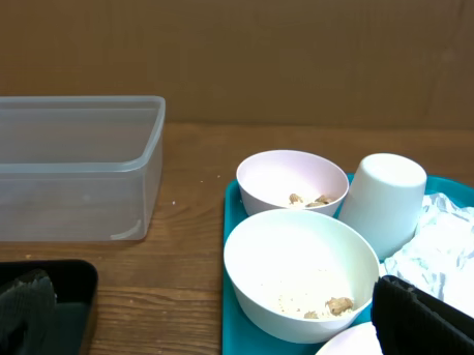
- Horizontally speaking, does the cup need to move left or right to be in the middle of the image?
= left
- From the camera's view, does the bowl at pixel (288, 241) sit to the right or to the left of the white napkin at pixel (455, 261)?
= left
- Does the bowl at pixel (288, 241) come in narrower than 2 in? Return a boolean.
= false
